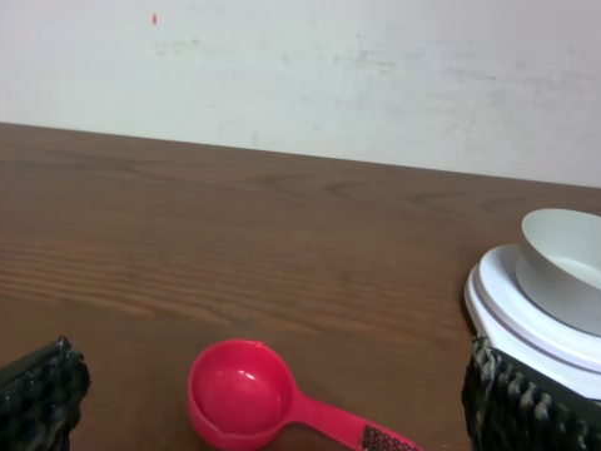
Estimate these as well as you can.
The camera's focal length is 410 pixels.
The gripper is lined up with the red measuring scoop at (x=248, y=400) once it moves 19 millimeters left and 146 millimeters down.
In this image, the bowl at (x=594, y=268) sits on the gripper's right.
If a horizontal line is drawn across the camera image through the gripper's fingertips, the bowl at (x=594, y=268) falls above it.
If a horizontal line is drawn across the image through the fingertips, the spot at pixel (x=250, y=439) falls below it.
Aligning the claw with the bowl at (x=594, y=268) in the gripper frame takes 277 millimeters right and 117 millimeters down.
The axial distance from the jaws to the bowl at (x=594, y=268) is 230 millimeters.
